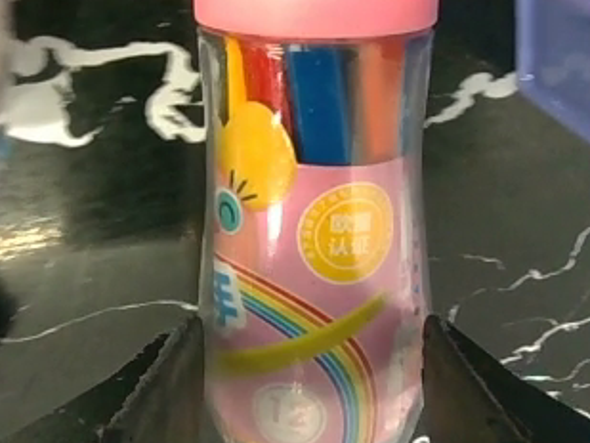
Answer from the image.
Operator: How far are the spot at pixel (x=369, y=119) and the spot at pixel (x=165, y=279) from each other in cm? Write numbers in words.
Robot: Eight centimetres
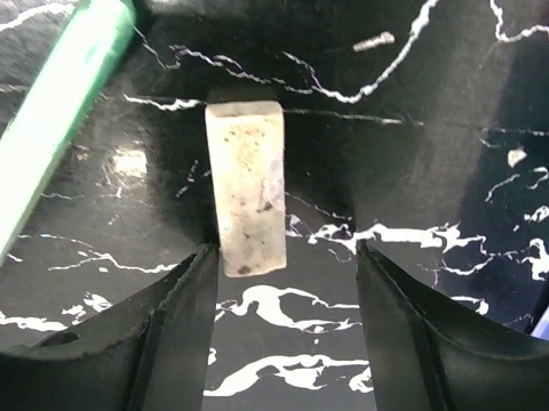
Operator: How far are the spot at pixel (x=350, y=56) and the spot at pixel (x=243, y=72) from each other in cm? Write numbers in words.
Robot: Three centimetres
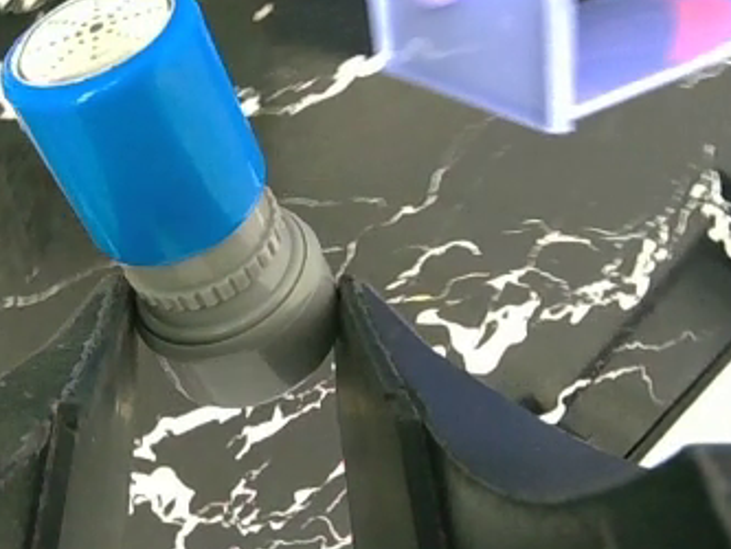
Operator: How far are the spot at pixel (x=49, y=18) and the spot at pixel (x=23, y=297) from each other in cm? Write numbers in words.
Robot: Fourteen centimetres
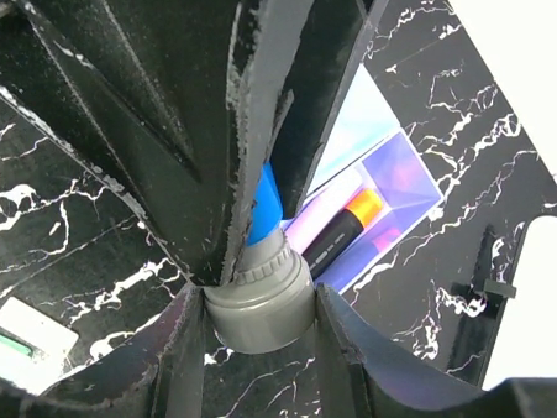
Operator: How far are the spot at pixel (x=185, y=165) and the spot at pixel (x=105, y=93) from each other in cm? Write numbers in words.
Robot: Two centimetres
